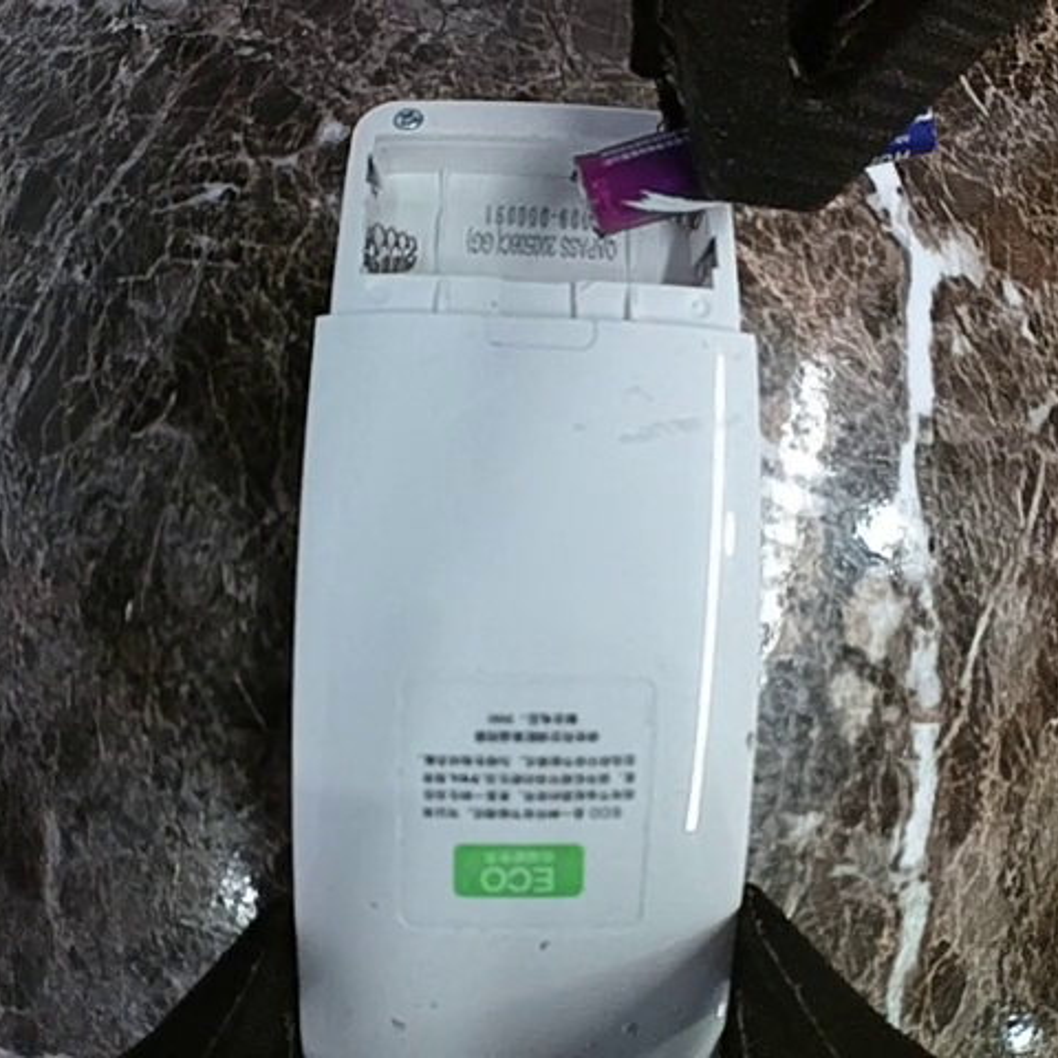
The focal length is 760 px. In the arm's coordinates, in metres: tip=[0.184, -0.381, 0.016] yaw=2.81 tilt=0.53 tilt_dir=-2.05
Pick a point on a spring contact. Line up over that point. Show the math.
Spring contact: pixel (389, 247)
Spot straight below the gripper: (515, 932)
Offset right in the image ≈ -0.017 m
Offset up in the image ≈ 0.092 m
Image right, in the arm's axes = (cos(yaw), sin(yaw)) = (cos(2.81), sin(2.81)) = (-0.946, 0.326)
Image up, in the arm's axes = (-sin(yaw), cos(yaw)) = (-0.326, -0.946)
Move = offset right × image right + offset up × image up = -0.017 × (-0.946, 0.326) + 0.092 × (-0.326, -0.946) = (-0.014, -0.093) m
Goal = tip + move = (0.184, -0.381) + (-0.014, -0.093) = (0.170, -0.474) m
Distance to move = √((-0.014)² + (-0.093)²) = 0.094 m
Lined up before the move (within 0.02 m)? 0.094 ≥ 0.02, so no
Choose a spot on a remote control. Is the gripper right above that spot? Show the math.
Remote control: pixel (527, 662)
Spot straight below the gripper: (515, 932)
Offset right in the image ≈ 0.001 m
Offset up in the image ≈ 0.038 m
Image right, in the arm's axes = (cos(yaw), sin(yaw)) = (cos(2.81), sin(2.81)) = (-0.946, 0.326)
Image up, in the arm's axes = (-sin(yaw), cos(yaw)) = (-0.326, -0.946)
Move = offset right × image right + offset up × image up = 0.001 × (-0.946, 0.326) + 0.038 × (-0.326, -0.946) = (-0.013, -0.036) m
Goal = tip + move = (0.184, -0.381) + (-0.013, -0.036) = (0.171, -0.417) m
Distance to move = √((-0.013)² + (-0.036)²) = 0.038 m
Lined up (within 0.02 m)? 0.038 ≥ 0.02, so no
